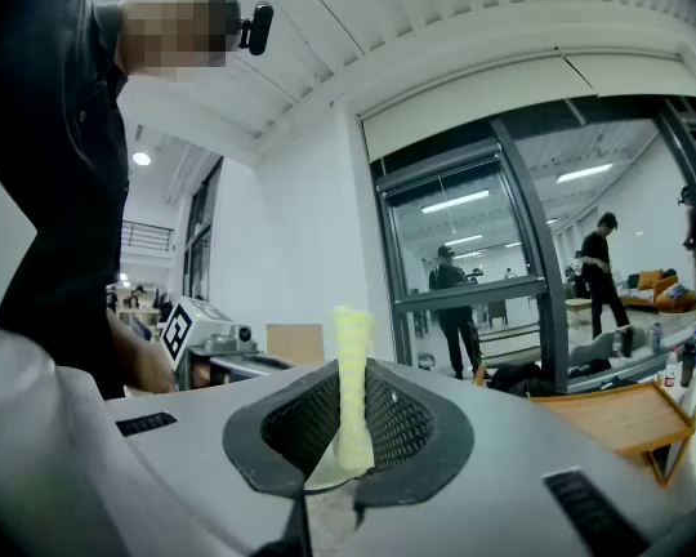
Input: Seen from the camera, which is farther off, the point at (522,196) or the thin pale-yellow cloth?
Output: point at (522,196)
